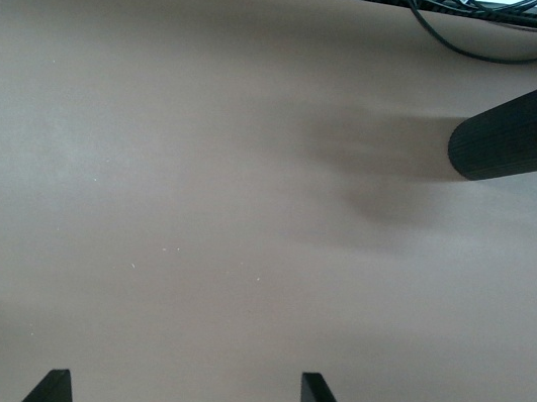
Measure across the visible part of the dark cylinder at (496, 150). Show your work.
True size ≈ 8.8 cm
Edges: (490, 110), (501, 176)
Size in the image = √((501 − 490)² + (176 − 110)²) = 67 px
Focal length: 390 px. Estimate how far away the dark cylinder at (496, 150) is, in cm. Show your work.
Distance from the camera = focal length × true size ÷ size in the image = 390 × 8.8 ÷ 67 = 51.2 cm
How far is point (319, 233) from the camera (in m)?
0.603
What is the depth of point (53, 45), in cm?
59.8
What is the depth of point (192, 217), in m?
0.604
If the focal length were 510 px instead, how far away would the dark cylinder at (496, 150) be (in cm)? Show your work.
Distance from the camera = focal length × true size ÷ size in the image = 510 × 8.8 ÷ 67 = 67.0 cm
